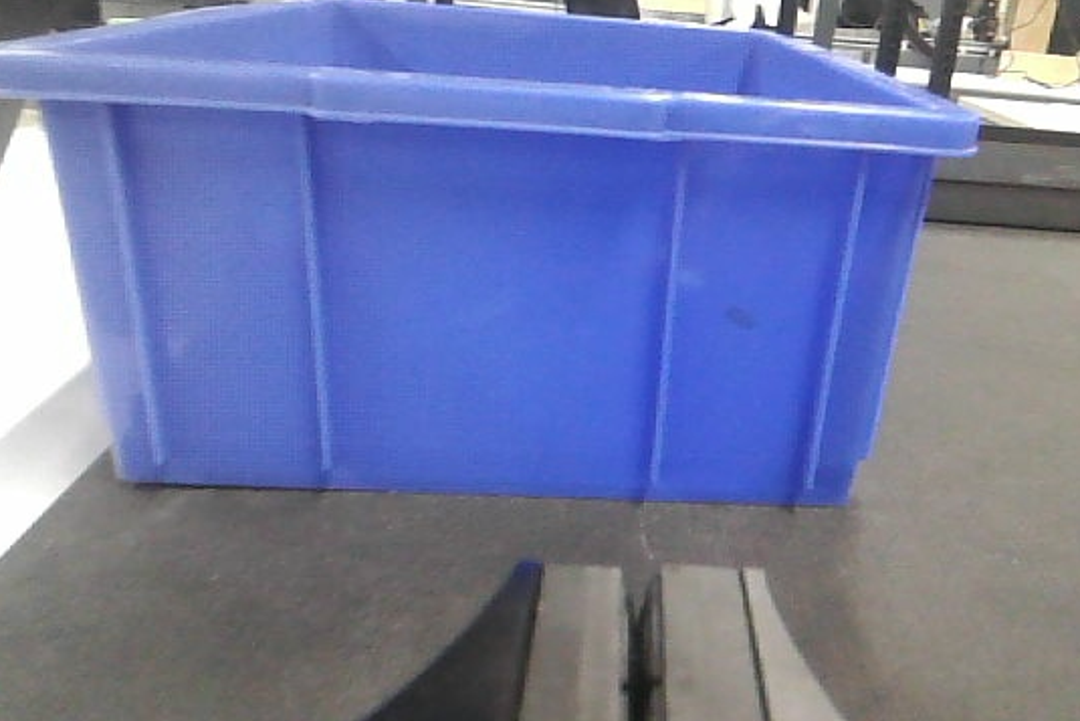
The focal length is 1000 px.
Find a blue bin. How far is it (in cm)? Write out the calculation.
Location: (408, 247)
Endpoints: (71, 235), (909, 262)
Size in pixels = √((909 − 71)² + (262 − 235)²) = 838 px
Actual size ≈ 31.6 cm
Depth = focal length × actual size / size in pixels = 1000 × 31.6 / 838 = 37.7 cm
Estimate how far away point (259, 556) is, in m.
0.372
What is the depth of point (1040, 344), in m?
0.674
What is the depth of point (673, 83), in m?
0.750
